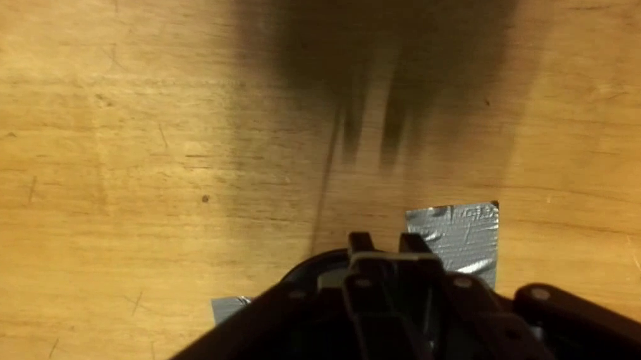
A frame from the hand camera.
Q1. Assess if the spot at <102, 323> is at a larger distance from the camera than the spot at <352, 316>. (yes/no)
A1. yes

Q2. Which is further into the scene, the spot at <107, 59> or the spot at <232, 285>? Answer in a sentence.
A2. The spot at <232, 285>, it's more distant.

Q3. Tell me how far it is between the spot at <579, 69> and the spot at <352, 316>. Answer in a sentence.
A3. It comes to 17.9 cm.

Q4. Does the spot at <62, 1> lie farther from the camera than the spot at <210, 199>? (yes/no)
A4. no

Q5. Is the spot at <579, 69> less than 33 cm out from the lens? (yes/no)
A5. yes

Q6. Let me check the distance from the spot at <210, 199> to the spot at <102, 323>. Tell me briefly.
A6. Roughly 11.2 cm in a straight line.

